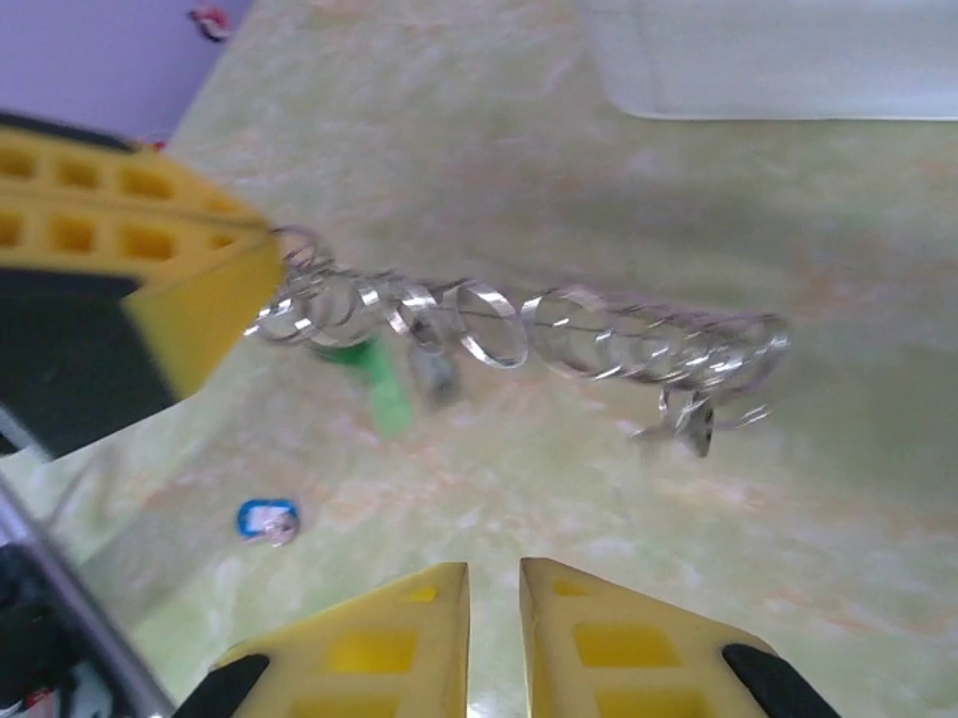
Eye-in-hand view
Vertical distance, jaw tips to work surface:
18 cm
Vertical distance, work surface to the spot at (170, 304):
21 cm
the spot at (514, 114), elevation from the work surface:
0 cm
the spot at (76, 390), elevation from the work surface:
21 cm
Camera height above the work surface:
27 cm
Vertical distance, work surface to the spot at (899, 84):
3 cm
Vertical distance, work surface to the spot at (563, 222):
0 cm
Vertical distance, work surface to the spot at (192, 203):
20 cm
